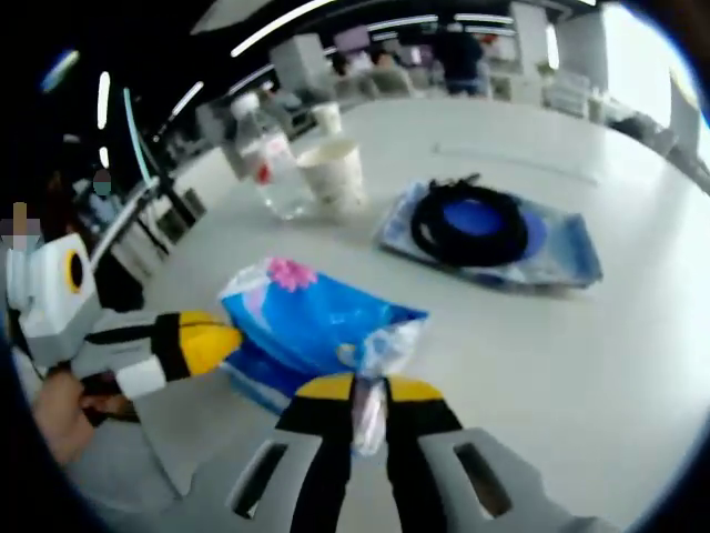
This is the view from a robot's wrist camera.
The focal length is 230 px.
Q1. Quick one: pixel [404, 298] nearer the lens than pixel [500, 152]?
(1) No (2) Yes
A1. (2)

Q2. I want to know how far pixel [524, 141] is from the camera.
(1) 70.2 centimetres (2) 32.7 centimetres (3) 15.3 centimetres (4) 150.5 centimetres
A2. (2)

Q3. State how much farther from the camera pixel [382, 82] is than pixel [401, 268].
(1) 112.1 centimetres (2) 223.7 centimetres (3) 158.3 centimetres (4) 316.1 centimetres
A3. (3)

